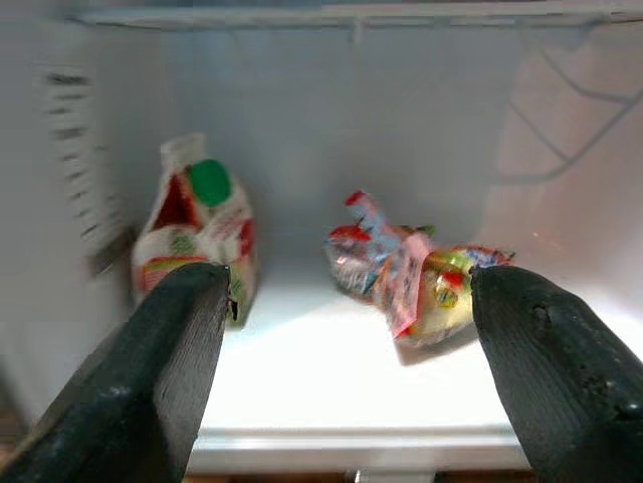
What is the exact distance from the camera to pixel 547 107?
32.7 cm

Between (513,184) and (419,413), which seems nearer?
(419,413)

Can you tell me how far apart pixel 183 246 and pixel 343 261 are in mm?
108

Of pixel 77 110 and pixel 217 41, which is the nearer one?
pixel 77 110

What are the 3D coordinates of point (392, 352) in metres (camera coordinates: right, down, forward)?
(0.046, 0.075, 0.255)

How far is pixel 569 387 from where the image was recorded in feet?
0.205

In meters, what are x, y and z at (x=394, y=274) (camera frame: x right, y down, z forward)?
(0.047, 0.025, 0.256)

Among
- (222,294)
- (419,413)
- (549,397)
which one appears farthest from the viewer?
(419,413)

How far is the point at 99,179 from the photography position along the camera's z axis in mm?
244

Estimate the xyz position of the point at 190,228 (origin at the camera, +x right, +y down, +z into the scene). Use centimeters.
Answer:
(-8.2, -0.4, 25.7)

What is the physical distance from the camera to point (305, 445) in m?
0.214

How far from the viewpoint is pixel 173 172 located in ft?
0.801

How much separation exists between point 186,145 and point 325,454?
0.665 ft

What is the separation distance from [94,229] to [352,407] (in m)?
0.183

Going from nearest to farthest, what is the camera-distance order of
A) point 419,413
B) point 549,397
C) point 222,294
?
point 549,397, point 222,294, point 419,413

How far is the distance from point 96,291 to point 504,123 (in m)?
0.333

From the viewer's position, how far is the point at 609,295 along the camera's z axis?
0.286 metres

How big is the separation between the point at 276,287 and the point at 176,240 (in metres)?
0.088

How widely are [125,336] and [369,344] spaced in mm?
214

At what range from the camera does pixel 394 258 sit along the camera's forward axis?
0.855 ft

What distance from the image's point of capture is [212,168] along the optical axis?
0.270 m

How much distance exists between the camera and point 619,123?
0.282m

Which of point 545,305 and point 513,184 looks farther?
point 513,184
